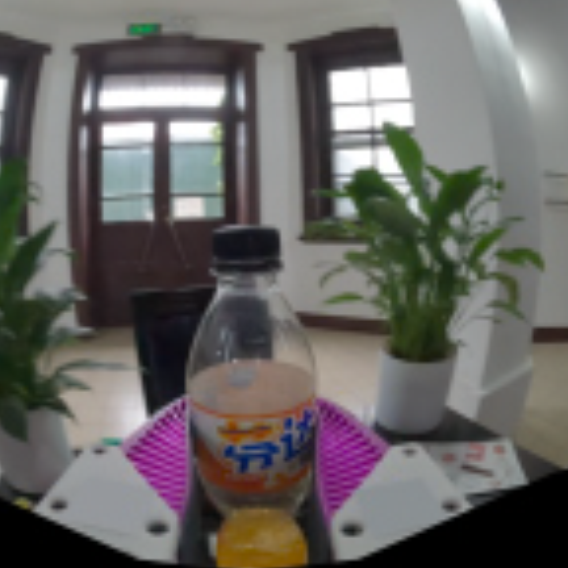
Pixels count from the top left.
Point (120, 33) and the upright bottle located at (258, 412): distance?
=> roughly 3.87 m
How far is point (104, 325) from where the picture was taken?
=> roughly 3.30 m
